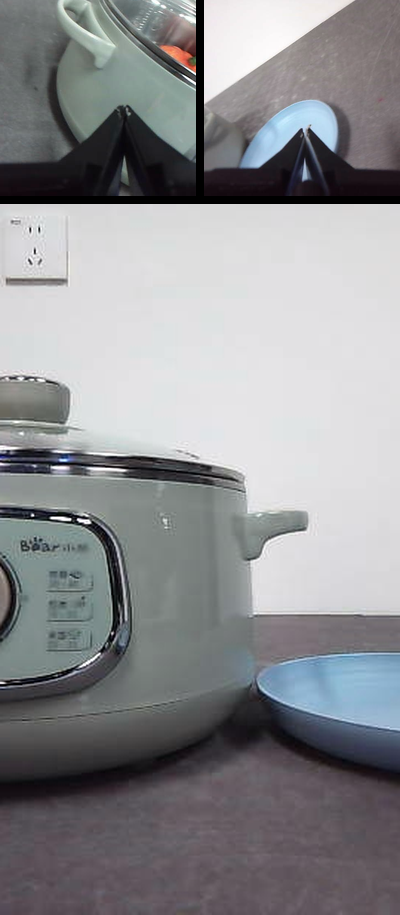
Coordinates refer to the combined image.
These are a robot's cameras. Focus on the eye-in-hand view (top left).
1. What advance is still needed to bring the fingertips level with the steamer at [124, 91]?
2.4 inches
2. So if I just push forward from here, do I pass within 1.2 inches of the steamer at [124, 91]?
Yes
